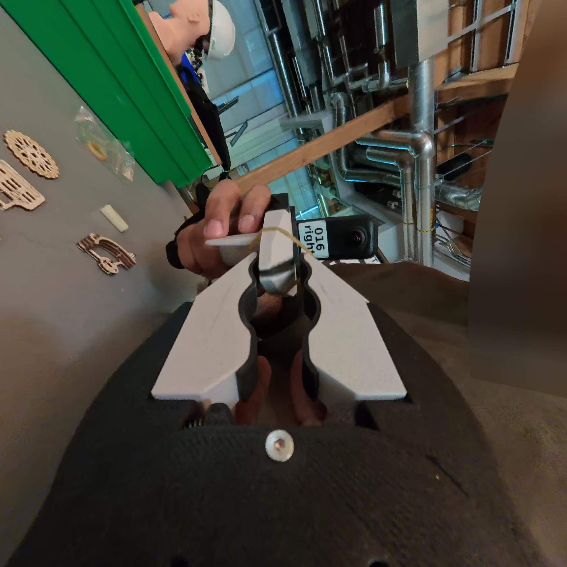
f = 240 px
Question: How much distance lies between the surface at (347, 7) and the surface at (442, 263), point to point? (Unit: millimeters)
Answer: about 3612 millimeters

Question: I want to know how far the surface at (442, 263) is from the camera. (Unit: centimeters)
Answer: about 309.5 centimeters

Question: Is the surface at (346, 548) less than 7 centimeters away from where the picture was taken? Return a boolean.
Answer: true

